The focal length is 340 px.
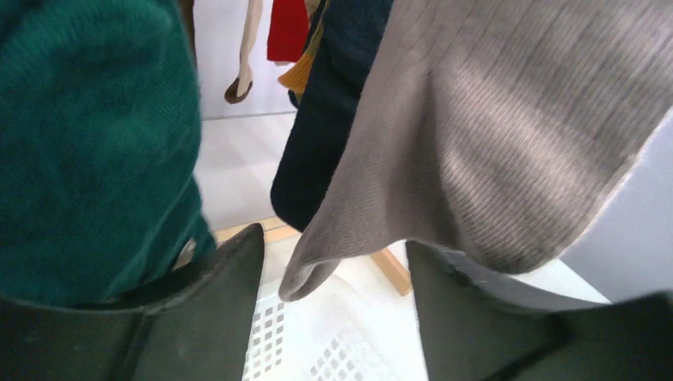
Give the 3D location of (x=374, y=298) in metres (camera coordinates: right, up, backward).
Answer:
(0.043, -0.128, -0.408)

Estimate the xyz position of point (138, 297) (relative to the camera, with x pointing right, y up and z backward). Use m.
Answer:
(-0.043, -0.023, -0.073)

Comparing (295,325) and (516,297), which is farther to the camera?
(295,325)

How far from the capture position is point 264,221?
1.485ft

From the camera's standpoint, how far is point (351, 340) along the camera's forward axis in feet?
0.895

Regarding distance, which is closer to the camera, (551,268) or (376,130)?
(376,130)

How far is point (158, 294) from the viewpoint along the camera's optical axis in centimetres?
7.5

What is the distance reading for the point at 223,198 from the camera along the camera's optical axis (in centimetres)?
46.5

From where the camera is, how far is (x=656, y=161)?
493 millimetres

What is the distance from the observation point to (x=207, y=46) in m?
0.528

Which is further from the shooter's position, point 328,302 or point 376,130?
point 328,302

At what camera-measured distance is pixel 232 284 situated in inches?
3.54

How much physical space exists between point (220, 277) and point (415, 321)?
63 mm

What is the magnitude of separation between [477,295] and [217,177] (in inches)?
18.45

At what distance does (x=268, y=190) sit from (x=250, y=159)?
77 mm

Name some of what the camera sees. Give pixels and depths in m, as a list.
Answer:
- basket (341, 357): 0.281 m

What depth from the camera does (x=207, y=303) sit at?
74mm

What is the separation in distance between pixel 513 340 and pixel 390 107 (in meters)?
0.066
